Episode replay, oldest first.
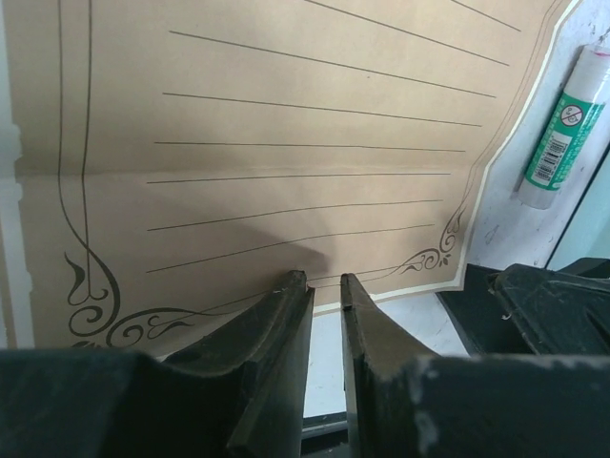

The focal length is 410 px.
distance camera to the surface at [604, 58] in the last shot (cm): 17.1
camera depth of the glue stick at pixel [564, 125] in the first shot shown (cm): 19.0
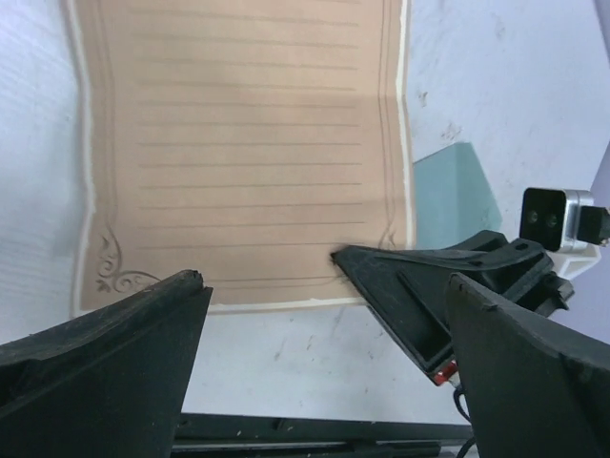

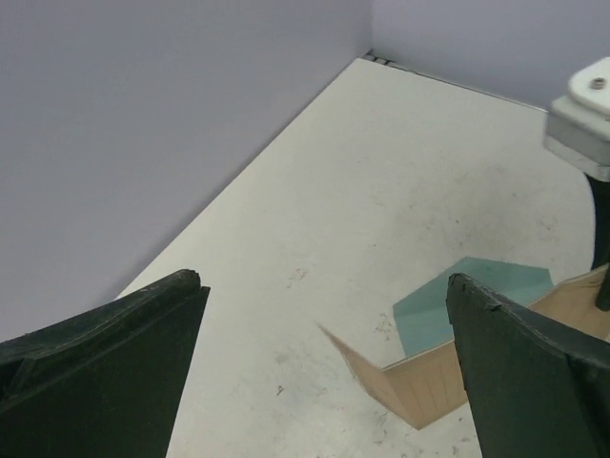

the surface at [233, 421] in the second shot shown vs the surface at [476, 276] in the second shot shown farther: surface at [233, 421] in the second shot shown
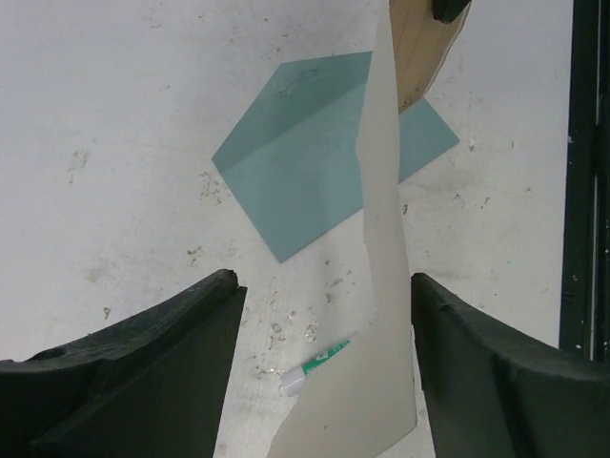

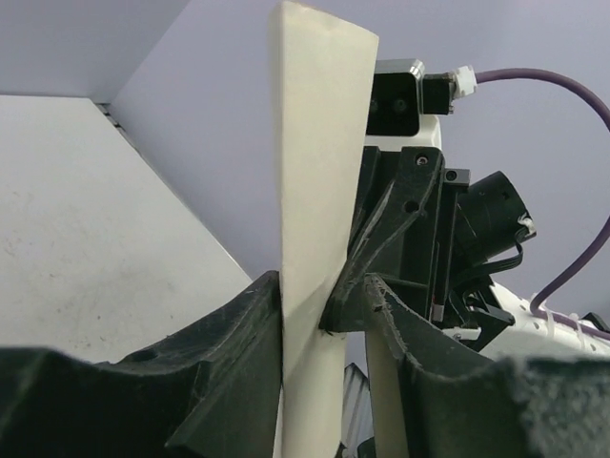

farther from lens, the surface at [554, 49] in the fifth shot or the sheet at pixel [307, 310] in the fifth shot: surface at [554, 49] in the fifth shot
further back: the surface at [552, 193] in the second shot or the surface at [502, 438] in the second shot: surface at [552, 193] in the second shot
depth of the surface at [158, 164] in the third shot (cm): 57.9
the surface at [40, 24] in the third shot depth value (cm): 40.0
